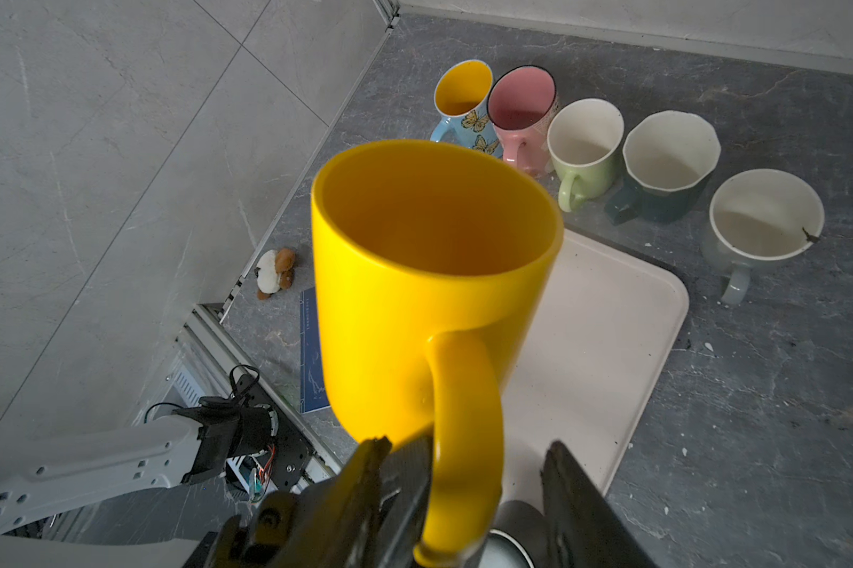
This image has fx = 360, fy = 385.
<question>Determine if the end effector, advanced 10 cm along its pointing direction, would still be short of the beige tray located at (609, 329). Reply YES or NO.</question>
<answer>YES</answer>
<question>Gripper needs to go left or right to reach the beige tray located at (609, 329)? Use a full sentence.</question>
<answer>The beige tray located at (609, 329) lies to the gripper's right.</answer>
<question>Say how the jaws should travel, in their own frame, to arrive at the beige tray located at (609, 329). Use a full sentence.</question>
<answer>In gripper coordinates, the offset from the fingertips to the beige tray located at (609, 329) is 17.0 cm to the right, 18.2 cm down and 28.5 cm forward.</answer>
